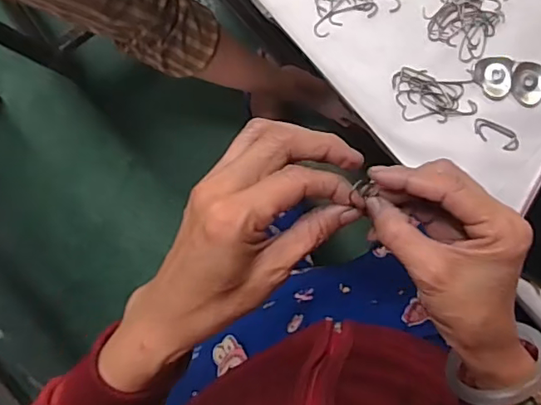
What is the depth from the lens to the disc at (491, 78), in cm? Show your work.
Opposite edges: (494, 57), (494, 100)
Actual size across the line of sight: about 3.6 cm
Apparent size = 100 - 57 = 43 px
Focal length: about 550 px
Depth = focal length * actual size / apparent size = 550 * 3.6 / 43 = 46.0 cm
